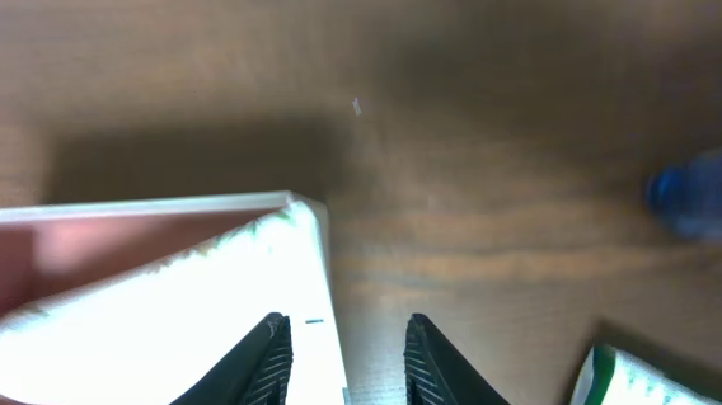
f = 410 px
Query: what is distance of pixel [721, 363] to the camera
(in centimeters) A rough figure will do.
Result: Pixel [721, 363] sits about 23cm away.
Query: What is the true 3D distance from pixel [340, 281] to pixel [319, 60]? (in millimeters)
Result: It's about 134mm.
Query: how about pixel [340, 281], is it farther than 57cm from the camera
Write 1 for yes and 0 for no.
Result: 0
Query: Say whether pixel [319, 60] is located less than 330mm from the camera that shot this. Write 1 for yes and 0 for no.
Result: 1
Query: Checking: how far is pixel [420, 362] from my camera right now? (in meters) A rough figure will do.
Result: The depth is 0.08m.
